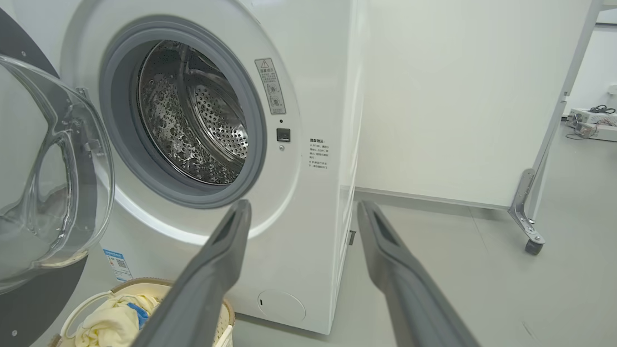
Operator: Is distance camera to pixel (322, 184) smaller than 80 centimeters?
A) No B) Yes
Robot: B
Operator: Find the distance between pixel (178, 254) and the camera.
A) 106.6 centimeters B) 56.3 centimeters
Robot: B
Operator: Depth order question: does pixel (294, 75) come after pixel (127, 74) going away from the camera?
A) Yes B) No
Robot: B
